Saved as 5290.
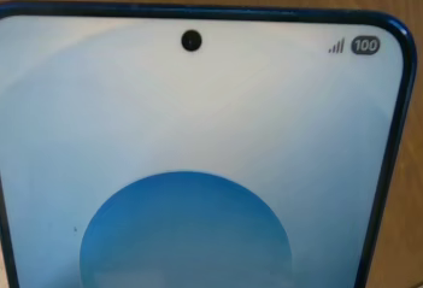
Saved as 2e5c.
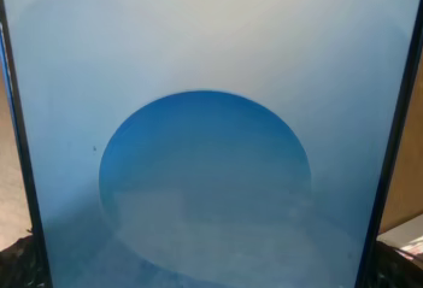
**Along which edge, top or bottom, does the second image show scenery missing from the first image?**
bottom

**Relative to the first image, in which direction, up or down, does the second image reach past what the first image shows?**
down

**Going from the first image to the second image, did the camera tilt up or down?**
down

